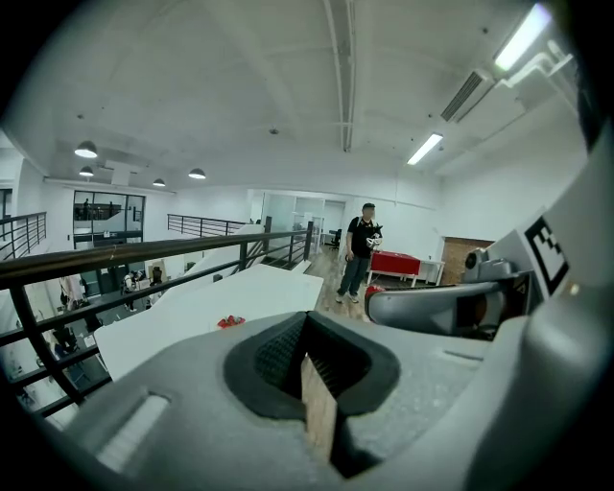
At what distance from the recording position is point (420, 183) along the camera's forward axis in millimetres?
3394

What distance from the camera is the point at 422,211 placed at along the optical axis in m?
3.498

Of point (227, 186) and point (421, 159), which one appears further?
point (227, 186)

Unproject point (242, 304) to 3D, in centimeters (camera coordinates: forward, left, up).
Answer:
(64.3, 31.5, -30.6)

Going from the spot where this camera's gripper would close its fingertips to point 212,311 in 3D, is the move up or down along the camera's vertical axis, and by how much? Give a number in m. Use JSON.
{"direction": "down", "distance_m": 0.251}

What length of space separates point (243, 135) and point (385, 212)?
15.050 ft

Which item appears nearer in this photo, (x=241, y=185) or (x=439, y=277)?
(x=439, y=277)

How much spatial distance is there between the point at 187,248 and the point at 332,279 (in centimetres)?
311.2

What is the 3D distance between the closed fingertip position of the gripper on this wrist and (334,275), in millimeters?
3731

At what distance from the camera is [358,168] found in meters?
3.723

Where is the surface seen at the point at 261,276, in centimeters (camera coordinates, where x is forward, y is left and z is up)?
(102.5, 33.3, -25.5)

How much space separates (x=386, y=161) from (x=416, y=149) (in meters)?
1.518

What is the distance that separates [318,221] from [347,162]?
8.543ft

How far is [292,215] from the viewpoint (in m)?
5.942

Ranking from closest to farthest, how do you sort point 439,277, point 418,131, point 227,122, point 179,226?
point 418,131, point 227,122, point 439,277, point 179,226

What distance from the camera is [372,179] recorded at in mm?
3679

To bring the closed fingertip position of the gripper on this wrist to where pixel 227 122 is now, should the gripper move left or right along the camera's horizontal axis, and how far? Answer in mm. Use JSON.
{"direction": "left", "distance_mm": 1953}

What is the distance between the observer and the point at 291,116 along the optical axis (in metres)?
2.615

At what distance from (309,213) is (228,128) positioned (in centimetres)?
405.9

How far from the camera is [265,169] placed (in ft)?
13.827

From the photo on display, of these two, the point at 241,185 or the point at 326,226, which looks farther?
the point at 326,226

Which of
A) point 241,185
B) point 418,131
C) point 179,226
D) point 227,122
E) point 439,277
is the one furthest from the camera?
point 179,226

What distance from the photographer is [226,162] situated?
4369 millimetres

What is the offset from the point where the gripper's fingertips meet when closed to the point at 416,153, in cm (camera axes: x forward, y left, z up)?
(208.5, -218.3, 181.5)

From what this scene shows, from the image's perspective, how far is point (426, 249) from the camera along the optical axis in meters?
3.551

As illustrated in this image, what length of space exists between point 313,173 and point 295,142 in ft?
3.745

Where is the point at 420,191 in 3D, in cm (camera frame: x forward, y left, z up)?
(342.5, -330.1, 147.8)
